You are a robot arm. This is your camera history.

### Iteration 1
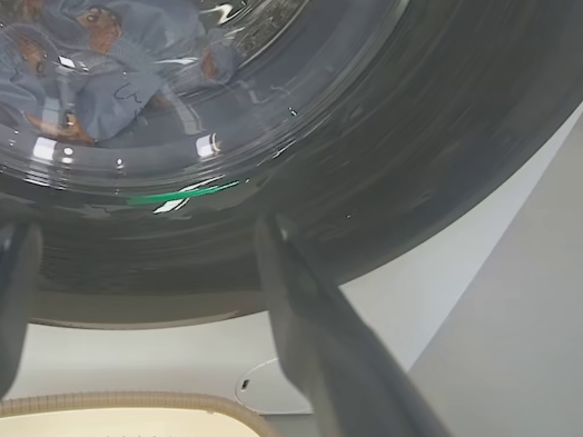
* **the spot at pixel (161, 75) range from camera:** 13.6 inches

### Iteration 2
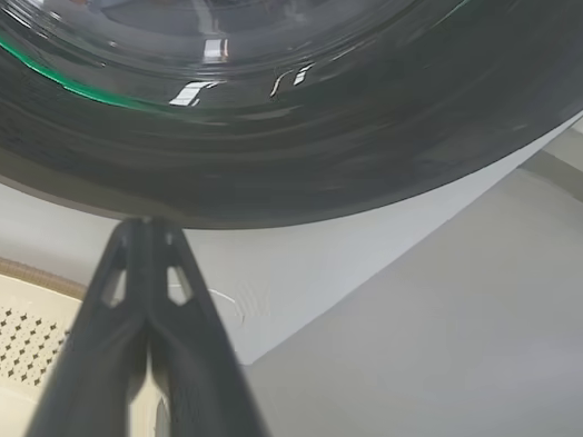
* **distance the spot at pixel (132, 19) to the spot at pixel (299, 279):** 9.6 inches
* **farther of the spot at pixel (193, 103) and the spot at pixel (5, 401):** The spot at pixel (5, 401)
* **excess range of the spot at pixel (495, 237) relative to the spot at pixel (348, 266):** 26.7 inches
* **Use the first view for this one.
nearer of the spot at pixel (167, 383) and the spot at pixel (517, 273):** The spot at pixel (167, 383)
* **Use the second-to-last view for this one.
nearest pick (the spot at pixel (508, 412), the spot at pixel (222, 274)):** The spot at pixel (222, 274)
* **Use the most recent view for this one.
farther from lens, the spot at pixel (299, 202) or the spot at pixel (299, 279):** The spot at pixel (299, 279)
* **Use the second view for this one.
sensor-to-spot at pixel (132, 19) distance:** 11.6 inches
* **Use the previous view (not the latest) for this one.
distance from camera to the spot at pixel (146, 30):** 13.2 inches
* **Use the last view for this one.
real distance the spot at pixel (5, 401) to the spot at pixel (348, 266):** 11.3 inches
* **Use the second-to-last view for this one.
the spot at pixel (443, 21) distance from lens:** 10.5 inches
